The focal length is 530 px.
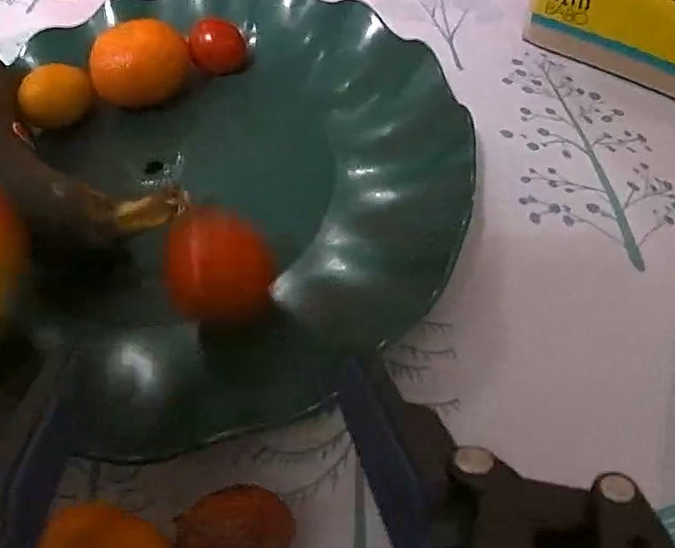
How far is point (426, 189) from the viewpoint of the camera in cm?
17.9

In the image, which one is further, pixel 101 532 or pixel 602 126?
pixel 602 126

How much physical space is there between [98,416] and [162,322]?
41 millimetres

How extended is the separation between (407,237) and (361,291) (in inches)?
0.94

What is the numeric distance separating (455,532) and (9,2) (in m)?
0.440

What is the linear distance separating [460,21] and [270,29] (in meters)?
0.110

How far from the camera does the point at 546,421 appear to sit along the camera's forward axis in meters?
0.155

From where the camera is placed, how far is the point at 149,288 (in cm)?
17.3

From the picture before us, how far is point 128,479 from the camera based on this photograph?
143 millimetres

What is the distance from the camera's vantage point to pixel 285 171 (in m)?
0.202

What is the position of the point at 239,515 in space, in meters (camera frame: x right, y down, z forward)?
(-0.021, 0.059, 0.117)

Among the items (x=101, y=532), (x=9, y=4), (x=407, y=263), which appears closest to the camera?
(x=101, y=532)

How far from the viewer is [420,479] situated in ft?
0.268

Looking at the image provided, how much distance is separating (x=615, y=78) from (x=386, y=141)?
0.150m

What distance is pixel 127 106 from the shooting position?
0.215 metres

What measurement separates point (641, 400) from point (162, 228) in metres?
0.184

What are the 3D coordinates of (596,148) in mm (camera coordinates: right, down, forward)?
(121, -52, 216)

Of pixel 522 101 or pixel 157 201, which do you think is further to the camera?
pixel 522 101

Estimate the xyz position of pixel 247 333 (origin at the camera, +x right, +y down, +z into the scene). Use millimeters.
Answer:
(-28, 19, 162)

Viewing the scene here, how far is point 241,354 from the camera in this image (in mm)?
156

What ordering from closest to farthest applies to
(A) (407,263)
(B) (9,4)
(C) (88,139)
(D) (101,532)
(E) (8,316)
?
(D) (101,532)
(E) (8,316)
(A) (407,263)
(C) (88,139)
(B) (9,4)

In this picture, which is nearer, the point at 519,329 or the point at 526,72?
the point at 519,329

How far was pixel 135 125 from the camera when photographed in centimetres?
21.6
